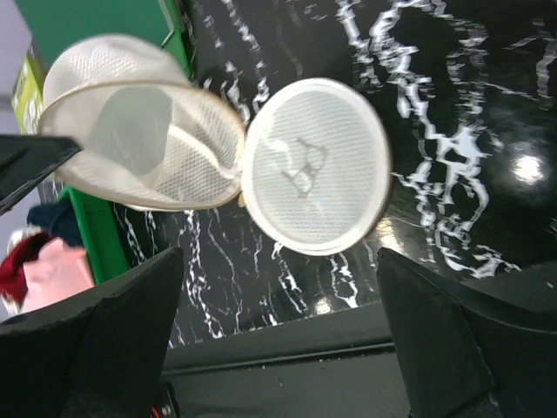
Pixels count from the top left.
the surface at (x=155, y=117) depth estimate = 0.335 m
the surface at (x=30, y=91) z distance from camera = 0.634 m
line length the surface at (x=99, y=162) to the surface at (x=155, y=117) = 0.069 m
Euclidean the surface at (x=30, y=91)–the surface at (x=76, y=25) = 0.216 m
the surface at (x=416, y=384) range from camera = 0.107 m
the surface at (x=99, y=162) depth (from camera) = 0.306 m
